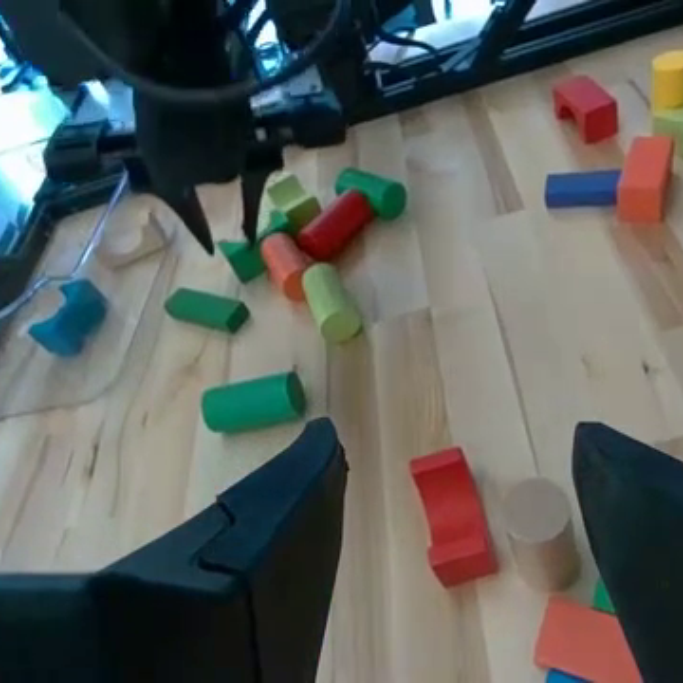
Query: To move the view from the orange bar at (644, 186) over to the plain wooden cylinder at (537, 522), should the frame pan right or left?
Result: left
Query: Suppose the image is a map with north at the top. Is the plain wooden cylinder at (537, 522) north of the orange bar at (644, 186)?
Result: no
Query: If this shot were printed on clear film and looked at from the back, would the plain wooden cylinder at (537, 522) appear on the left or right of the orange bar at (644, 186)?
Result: right
